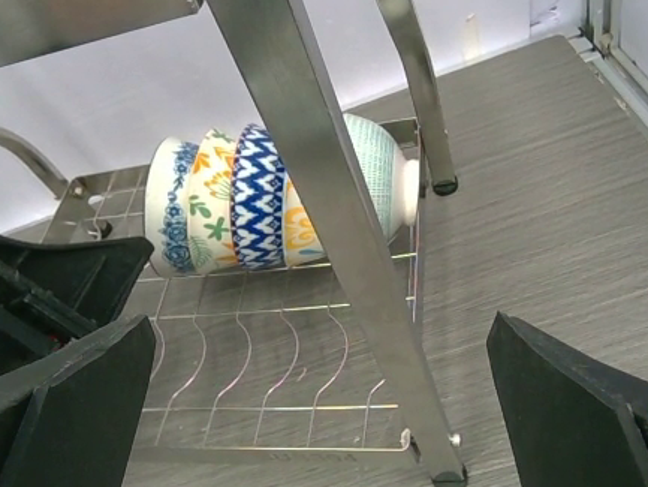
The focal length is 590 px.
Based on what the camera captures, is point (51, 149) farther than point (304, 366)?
Yes

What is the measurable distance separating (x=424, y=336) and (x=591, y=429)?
359 millimetres

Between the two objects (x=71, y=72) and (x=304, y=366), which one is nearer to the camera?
(x=304, y=366)

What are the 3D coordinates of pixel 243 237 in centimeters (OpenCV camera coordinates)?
(-5.8, -0.4, 42.5)

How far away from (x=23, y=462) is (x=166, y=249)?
36.9cm

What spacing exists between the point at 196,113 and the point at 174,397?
328mm

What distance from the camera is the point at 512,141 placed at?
1.783 ft

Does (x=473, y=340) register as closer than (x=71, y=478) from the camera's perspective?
No

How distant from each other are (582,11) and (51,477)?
69.1 cm

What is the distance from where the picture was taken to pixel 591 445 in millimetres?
92

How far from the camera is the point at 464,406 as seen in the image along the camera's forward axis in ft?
1.324

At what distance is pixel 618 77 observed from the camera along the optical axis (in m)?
0.587

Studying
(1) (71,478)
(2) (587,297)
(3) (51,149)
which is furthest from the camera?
(3) (51,149)

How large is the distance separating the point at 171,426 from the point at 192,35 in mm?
380

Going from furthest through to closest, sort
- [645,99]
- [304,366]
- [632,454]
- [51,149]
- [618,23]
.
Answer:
[51,149] → [618,23] → [645,99] → [304,366] → [632,454]

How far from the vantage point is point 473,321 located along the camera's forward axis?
44.2cm

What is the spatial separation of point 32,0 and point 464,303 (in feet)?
1.228

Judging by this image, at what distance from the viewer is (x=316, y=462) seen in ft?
1.357

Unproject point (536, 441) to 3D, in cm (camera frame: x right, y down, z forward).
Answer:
(4.3, 4.0, 11.7)

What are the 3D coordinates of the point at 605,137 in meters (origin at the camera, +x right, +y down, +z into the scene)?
(0.246, -0.093, 0.512)

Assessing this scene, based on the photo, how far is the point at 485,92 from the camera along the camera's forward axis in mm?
597

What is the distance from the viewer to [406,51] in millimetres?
399

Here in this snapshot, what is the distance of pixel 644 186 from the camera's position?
468 millimetres
